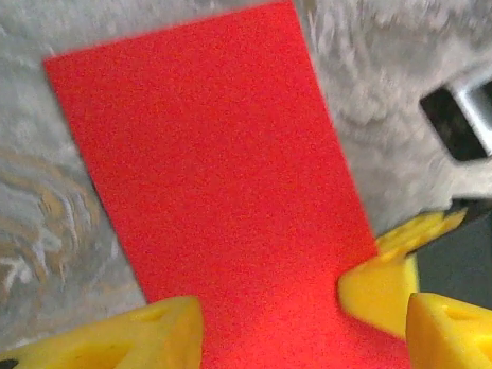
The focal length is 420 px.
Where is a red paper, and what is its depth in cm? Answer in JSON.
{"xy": [205, 137], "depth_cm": 17.0}
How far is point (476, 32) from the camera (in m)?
0.343
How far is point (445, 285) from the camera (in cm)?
16.2
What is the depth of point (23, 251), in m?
0.133
